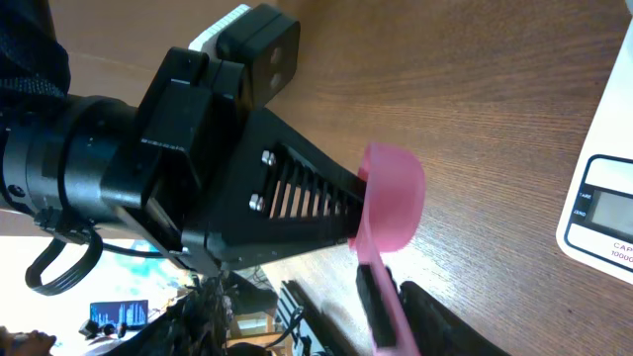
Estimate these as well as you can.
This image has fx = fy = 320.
Say whether the surface at x=368, y=116 sits closer to the lens than the surface at x=45, y=82 does. Yes or no?
no

what depth is the surface at x=302, y=285 at
Use cm.
Depth: 54 centimeters.

Is the gap between the camera and the surface at x=314, y=191 smaller than 30 centimeters? Yes or no?
yes

